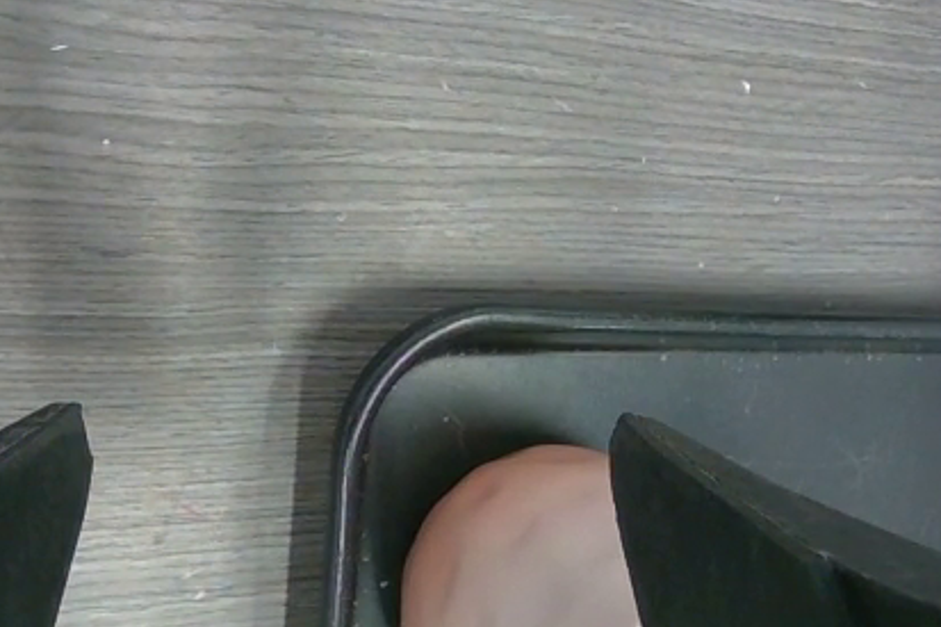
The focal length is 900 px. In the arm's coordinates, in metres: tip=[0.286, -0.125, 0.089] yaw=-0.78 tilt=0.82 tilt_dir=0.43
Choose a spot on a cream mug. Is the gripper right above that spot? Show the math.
Cream mug: at (520, 619)
Going straight down, the gripper lands at: (241, 357)
Gap right in the picture: about 0.044 m
Gap up in the picture: about -0.048 m
Picture right, in the arm's axes = (cos(yaw), sin(yaw)) = (cos(-0.78), sin(-0.78)) = (0.711, -0.703)
Picture up, in the arm's axes = (-sin(yaw), cos(yaw)) = (0.703, 0.711)
Move = gap right * picture right + gap up * picture up = 0.044 * (0.711, -0.703) + (-0.048) * (0.703, 0.711) = (-0.002, -0.065) m
New position = tip + move = (0.286, -0.125) + (-0.002, -0.065) = (0.284, -0.190) m
Length of the move = sqrt((-0.002)^2 + (-0.065)^2) = 0.065 m
Lined up (within 0.02 m)? 0.065 >= 0.02, so no
